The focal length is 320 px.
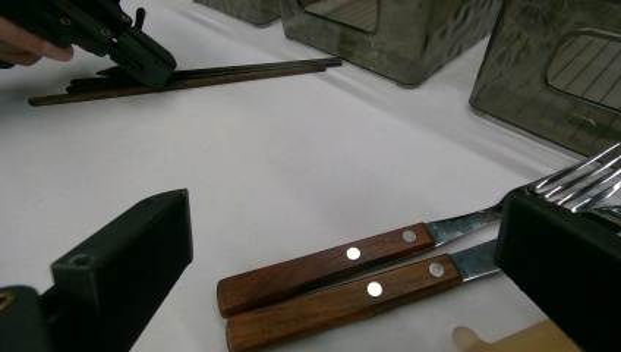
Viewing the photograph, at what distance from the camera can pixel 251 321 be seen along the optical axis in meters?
0.12

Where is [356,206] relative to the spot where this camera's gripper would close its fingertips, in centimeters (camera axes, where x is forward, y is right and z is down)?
(5.5, 1.6, 0.9)

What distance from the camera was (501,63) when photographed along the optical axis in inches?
6.96

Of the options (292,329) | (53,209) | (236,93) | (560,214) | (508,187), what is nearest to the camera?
(560,214)

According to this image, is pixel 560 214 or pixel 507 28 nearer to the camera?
pixel 560 214

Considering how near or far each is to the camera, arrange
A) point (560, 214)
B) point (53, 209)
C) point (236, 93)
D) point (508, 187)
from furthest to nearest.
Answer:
point (236, 93) → point (53, 209) → point (508, 187) → point (560, 214)

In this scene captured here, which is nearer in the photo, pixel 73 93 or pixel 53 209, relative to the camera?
pixel 53 209

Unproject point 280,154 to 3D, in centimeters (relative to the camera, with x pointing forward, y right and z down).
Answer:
(19.8, -1.8, -1.3)

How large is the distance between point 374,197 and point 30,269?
0.18 m

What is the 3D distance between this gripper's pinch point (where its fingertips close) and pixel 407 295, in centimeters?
5.3

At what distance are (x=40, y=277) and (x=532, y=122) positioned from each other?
10.87 inches

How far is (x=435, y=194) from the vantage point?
0.17 m

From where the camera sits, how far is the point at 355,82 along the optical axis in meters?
0.24

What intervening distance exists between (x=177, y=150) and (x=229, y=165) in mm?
42

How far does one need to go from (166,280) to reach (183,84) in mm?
220

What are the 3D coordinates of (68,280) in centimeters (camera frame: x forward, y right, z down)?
(5.4, -4.2, 1.8)

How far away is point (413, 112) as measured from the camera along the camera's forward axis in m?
0.21

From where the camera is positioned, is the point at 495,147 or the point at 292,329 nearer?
the point at 292,329

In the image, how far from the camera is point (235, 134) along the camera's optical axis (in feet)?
0.71

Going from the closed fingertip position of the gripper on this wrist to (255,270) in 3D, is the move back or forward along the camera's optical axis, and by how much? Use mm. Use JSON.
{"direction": "forward", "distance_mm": 24}

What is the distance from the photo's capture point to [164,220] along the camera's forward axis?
7.5cm

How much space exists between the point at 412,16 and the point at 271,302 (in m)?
0.18

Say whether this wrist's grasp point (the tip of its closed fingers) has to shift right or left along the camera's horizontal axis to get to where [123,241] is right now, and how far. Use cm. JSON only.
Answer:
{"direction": "left", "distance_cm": 4.5}

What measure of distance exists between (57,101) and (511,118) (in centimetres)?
34.6

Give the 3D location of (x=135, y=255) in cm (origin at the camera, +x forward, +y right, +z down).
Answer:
(6.5, -3.6, 1.6)

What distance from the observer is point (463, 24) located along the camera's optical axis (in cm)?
22.6

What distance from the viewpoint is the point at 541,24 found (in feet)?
0.50
